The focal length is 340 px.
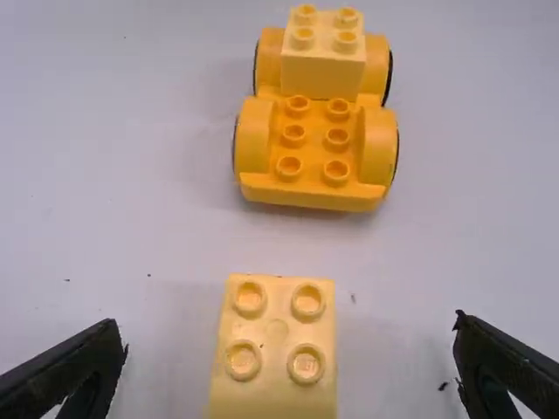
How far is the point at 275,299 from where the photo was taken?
0.10m

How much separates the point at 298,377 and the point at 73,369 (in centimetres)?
5.1

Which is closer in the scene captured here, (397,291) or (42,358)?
(42,358)

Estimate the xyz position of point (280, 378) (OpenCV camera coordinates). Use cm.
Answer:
(-0.2, 4.2, 8.6)

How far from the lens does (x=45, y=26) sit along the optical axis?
200 millimetres

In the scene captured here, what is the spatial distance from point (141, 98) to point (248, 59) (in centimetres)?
6.1

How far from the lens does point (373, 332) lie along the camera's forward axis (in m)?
0.11

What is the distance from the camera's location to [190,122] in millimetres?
161

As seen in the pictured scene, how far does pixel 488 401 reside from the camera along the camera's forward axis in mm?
80

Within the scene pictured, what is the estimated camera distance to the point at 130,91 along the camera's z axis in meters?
0.17

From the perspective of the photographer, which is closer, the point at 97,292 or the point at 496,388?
the point at 496,388

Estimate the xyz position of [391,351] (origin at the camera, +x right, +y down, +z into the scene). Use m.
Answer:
(0.034, 0.045, 0.110)

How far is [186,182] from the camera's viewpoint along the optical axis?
0.469 ft

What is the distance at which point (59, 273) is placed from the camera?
121 millimetres

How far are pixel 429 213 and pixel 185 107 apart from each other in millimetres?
123

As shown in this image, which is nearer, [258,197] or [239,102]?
[258,197]

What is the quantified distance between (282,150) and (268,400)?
8.1cm

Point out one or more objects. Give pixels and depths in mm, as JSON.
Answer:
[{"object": "loose yellow block", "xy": [275, 394], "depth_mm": 84}]
